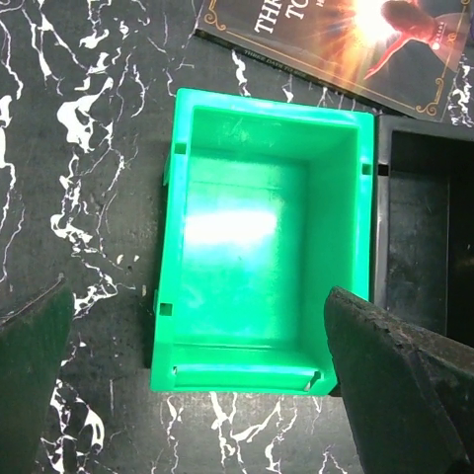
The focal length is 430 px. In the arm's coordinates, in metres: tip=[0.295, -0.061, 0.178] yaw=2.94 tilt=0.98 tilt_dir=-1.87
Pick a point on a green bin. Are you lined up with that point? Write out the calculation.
Green bin: at (171, 248)
Going straight down, the gripper lands at: (174, 289)
Gap right in the picture ≈ -0.001 m
Gap up in the picture ≈ 0.021 m
Picture right, in the arm's axes = (cos(yaw), sin(yaw)) = (cos(2.94), sin(2.94)) = (-0.980, 0.200)
Picture up, in the arm's axes = (-sin(yaw), cos(yaw)) = (-0.200, -0.980)
Move = gap right × picture right + gap up × picture up = -0.001 × (-0.980, 0.200) + 0.021 × (-0.200, -0.980) = (-0.003, -0.021) m
Target = tip + move = (0.295, -0.061) + (-0.003, -0.021) = (0.292, -0.082) m
Distance to move = √((-0.003)² + (-0.021)²) = 0.021 m
Lined up (within 0.02 m)? 0.021 ≥ 0.02, so no
